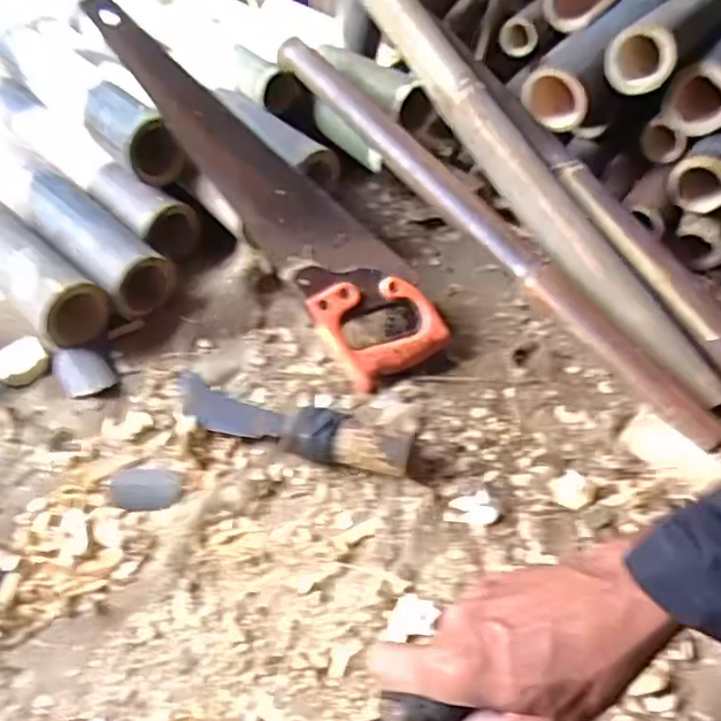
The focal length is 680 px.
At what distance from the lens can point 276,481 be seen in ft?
1.952

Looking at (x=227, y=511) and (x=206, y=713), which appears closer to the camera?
(x=206, y=713)

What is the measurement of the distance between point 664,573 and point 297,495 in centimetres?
33.7

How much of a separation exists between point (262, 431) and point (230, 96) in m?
0.477

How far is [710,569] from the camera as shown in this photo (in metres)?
0.302

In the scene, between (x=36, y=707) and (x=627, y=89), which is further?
(x=627, y=89)

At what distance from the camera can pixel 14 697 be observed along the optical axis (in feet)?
1.518

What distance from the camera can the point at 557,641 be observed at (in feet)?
1.079

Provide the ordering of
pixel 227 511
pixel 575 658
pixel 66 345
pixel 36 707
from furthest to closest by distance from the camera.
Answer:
pixel 66 345
pixel 227 511
pixel 36 707
pixel 575 658

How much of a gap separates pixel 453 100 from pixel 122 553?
1.928 feet

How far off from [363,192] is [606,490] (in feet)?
1.631

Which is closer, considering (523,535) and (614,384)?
(523,535)

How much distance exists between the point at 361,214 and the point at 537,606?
0.627 m

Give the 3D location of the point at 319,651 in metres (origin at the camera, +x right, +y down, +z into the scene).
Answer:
(-0.031, 0.218, 0.504)

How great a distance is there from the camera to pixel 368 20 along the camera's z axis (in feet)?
3.033

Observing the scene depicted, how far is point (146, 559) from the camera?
53.7 centimetres

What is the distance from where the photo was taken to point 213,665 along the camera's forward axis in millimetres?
493

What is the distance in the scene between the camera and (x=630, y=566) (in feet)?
1.100

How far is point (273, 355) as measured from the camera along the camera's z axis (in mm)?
695

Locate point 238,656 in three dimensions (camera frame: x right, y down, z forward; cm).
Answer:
(-9.0, 21.9, 49.8)

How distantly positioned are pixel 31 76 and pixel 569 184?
674 millimetres

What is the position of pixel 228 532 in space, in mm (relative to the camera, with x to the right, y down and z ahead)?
(-110, 143, 560)

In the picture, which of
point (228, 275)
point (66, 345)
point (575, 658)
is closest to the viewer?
point (575, 658)
